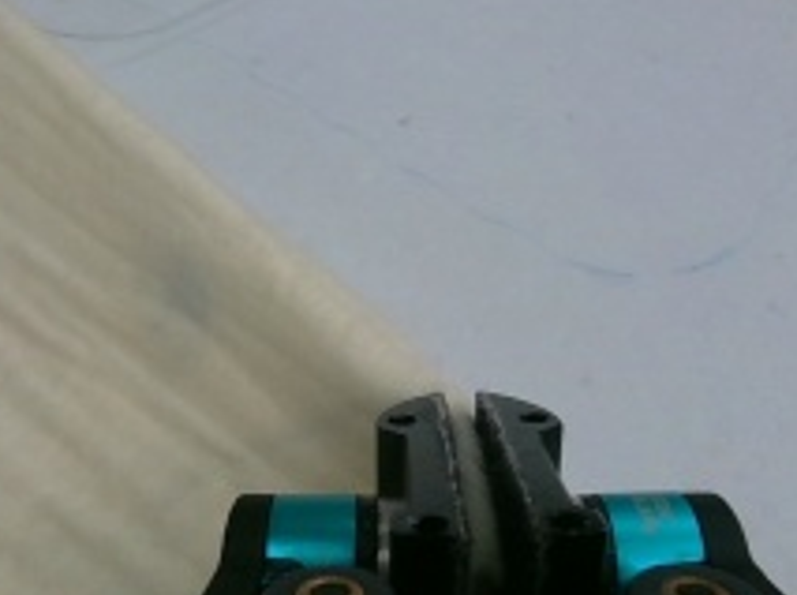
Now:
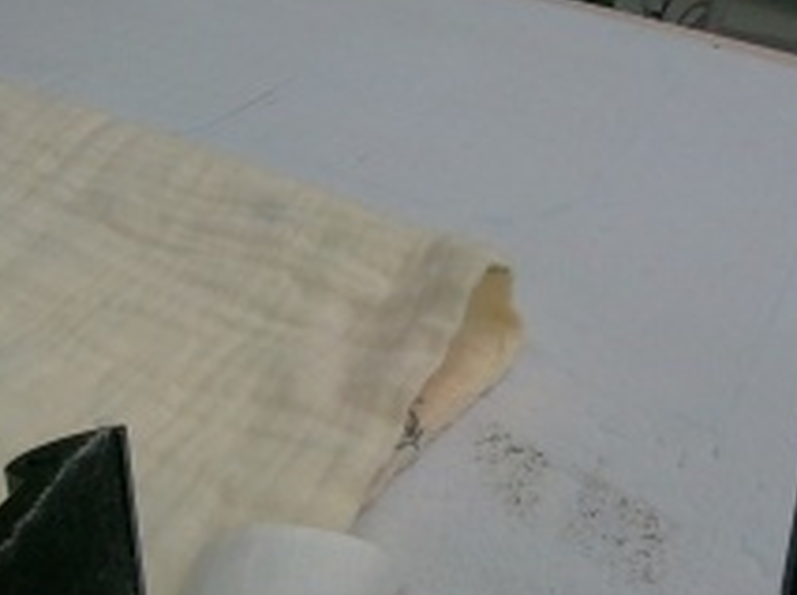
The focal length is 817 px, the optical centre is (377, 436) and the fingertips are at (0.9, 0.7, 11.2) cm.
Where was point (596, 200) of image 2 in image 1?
[765, 245]
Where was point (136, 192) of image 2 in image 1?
out of view
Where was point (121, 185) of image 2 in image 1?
out of view
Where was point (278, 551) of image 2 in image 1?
out of view
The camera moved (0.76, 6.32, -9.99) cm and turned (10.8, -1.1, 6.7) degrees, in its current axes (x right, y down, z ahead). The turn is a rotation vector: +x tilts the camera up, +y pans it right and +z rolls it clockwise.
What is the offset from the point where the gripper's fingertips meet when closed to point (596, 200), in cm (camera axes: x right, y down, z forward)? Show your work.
In image 1: (765, 245)
Lens distortion: small
Without the rotation = (765, 245) rotated by (-10.8, 1.1, -6.7) degrees = (757, 358)
Disparity in x = 757 - 596 = 161 px
Pixels from centre = 757 - 377 = 380 px
Depth = (focal length · move right - pixels from centre · move ahead) / disparity = (817 · 0.76 - 380 · (-9.99)) / 161 = (620.92 - (-3796.2)) / 161 = 4417.12 / 161 = 27.4 cm
Right of the camera = (x - centre x) · depth / focal length = (596 - 377) · 27.4 / 817 = 7.3 cm
Down from the camera = (y - centre y) · depth / focal length = (200 - 436) · 27.4 / 817 = -7.9 cm
From the fingertips = (right, down, depth) - fingertips = (7.3, -7.9, 27.4) - (0.9, 0.7, 11.2) = (6.4, -8.6, 16.2) cm
Would closing now pinch that exact spot? no
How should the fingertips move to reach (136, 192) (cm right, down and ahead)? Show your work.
In image 1: out of view, so can't triangulate
Estimated depth ≈ 24.0 cm
Right of the camera = (x - centre x) · depth / focal length = (136 - 377) · 24.0 / 817 = -7.1 cm
Down from the camera = (y - centre y) · depth / focal length = (192 - 436) · 24.0 / 817 = -7.2 cm
From the fingertips = (right, down, depth) - fingertips = (-7.1, -7.2, 24.0) - (0.9, 0.7, 11.2) = (-8.0, -7.9, 12.8) cm
Would closing now pinch that exact spot? no
